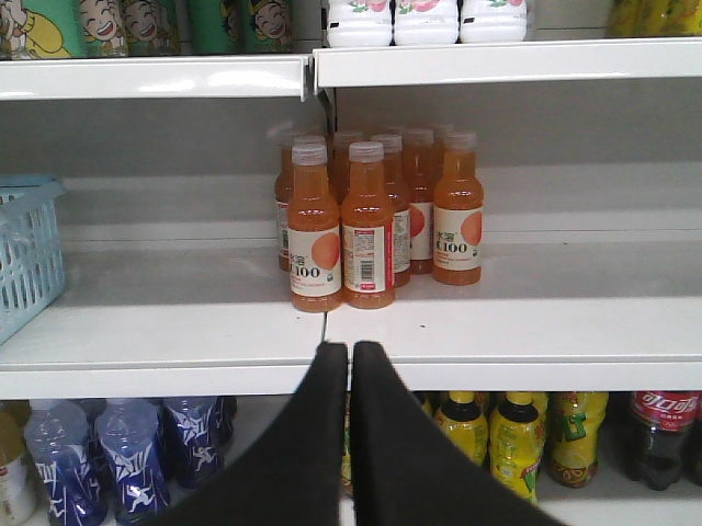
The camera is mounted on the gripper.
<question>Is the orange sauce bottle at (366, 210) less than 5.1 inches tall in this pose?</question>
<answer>No.</answer>
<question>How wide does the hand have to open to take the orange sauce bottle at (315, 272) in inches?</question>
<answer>2.3 inches.</answer>
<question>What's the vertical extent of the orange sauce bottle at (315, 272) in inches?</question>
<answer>7.5 inches.</answer>
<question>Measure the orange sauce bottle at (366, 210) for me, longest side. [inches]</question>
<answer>7.8 inches.</answer>
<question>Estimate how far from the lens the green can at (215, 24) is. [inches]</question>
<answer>28.2 inches.</answer>
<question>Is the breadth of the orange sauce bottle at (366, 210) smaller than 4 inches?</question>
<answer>Yes.</answer>
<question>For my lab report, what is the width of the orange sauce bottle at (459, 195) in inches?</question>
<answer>2.4 inches.</answer>
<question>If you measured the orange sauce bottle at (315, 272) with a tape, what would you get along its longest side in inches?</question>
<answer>7.8 inches.</answer>
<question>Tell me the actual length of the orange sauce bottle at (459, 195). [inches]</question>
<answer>7.7 inches.</answer>
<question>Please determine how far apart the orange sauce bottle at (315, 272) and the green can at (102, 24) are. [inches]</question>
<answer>13.4 inches.</answer>
